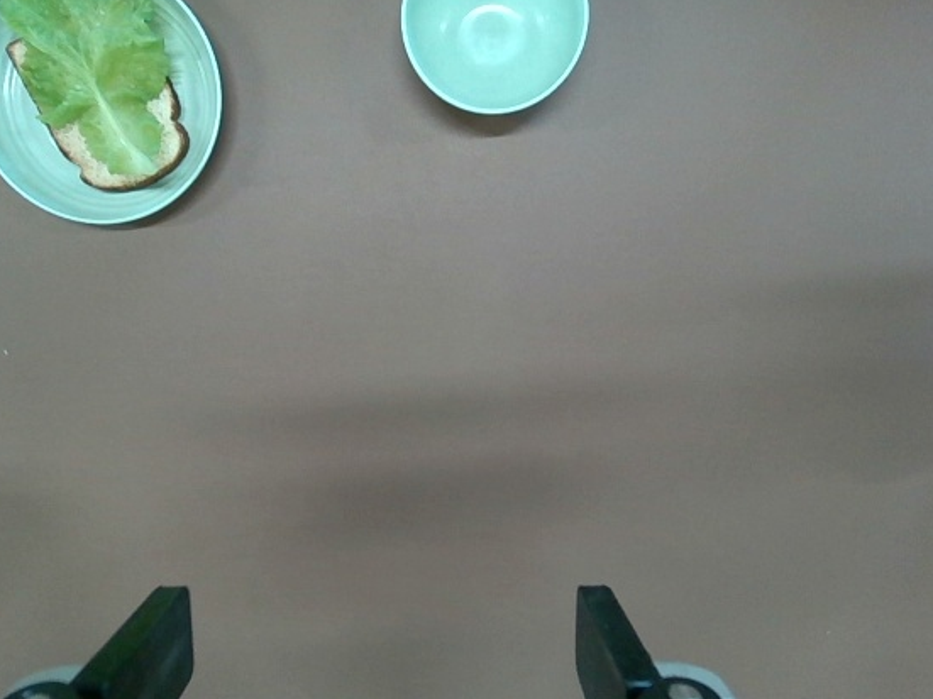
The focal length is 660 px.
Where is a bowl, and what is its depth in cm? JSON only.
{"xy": [495, 9], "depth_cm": 50.7}
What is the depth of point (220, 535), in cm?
58.6
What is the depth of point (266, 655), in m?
0.60
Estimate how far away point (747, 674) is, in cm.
60.3
